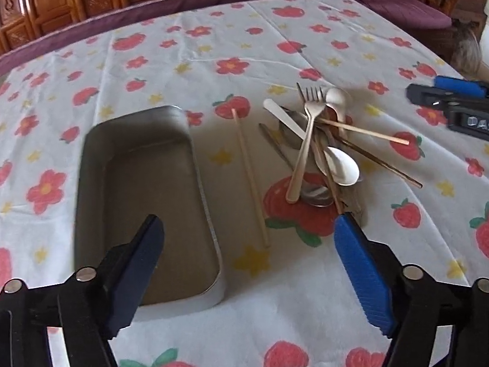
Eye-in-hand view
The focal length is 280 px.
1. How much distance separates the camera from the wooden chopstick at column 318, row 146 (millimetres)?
Looks like 314 mm.
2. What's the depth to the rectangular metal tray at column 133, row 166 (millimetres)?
It's roughly 310 mm from the lens.
